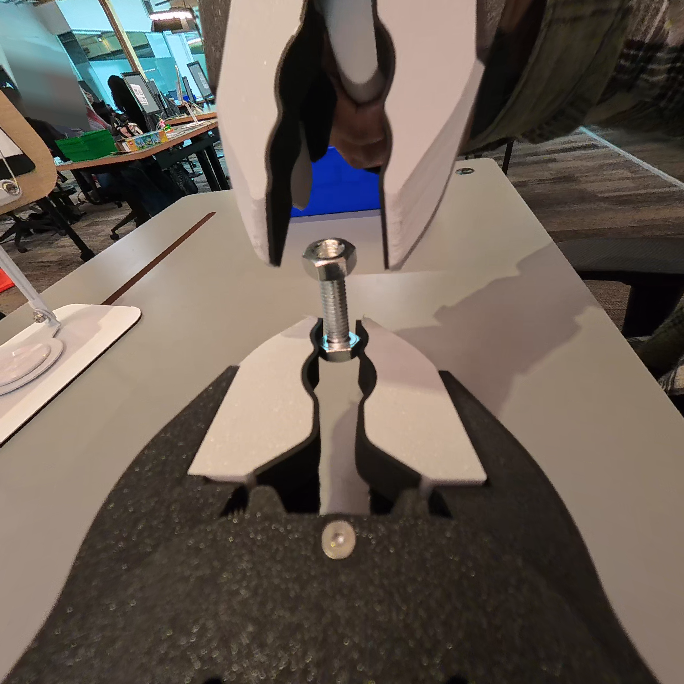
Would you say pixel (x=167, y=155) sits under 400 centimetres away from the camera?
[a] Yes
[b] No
a
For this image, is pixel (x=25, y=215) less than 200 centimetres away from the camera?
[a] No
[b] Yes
a
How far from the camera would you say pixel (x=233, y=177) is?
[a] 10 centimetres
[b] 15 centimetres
a
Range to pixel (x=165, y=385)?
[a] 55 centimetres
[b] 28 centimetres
b
